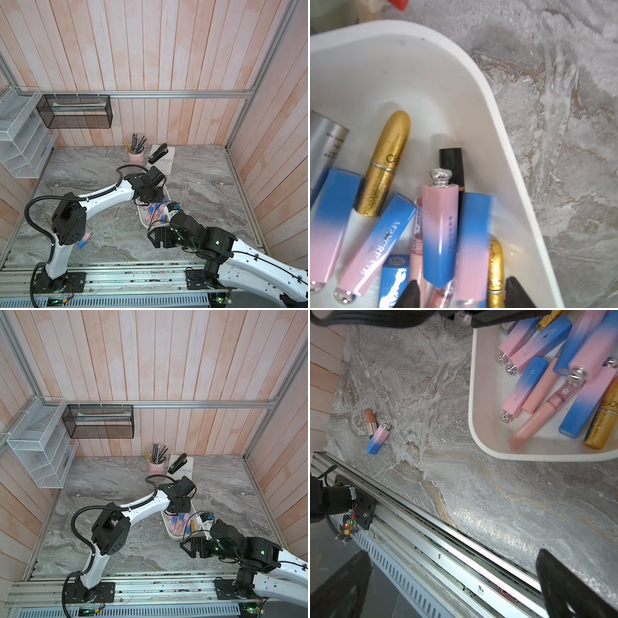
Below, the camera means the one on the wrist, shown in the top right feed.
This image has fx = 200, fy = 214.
**Question:** Say whether the arm needs to shift left or right to align with the blue-pink lipstick at (x=377, y=244).
**Answer:** The blue-pink lipstick at (x=377, y=244) lies to the gripper's left.

**Question:** distance camera the blue-pink lipstick at (x=377, y=244)
**Answer:** The blue-pink lipstick at (x=377, y=244) sits 0.140 metres from the camera.

